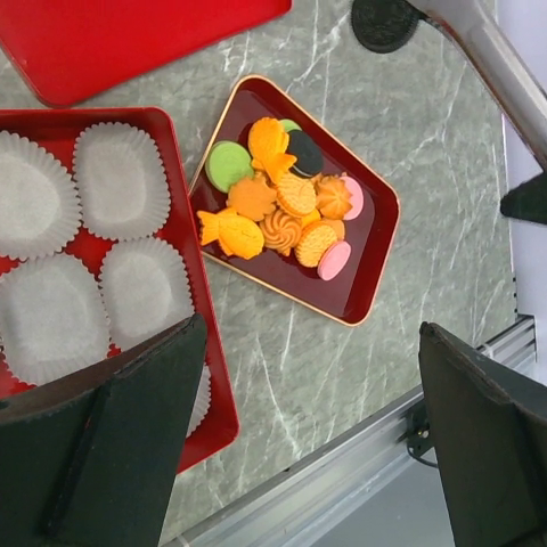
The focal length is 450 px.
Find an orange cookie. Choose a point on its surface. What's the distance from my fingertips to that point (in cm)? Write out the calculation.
Where the fingertips would meet: pixel (311, 329), depth ≈ 14.9 cm
Orange cookie: pixel (319, 236), depth ≈ 42.9 cm
Ahead = object depth - fingertip depth = 42.9 - 14.9 = 28.0 cm
Right of the fingertips ≈ -0.3 cm
Down from the fingertips ≈ -5.6 cm
Distance = √(ahead² + right² + down²) = √(28.0² + (-0.3)² + (-5.6)²) = 28.6 cm
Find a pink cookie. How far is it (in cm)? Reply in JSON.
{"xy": [334, 261], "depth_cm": 45.4}
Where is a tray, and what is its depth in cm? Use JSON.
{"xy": [55, 130], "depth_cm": 28.3}
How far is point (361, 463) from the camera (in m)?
0.53
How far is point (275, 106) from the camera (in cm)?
41.2
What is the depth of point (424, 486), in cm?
62.0
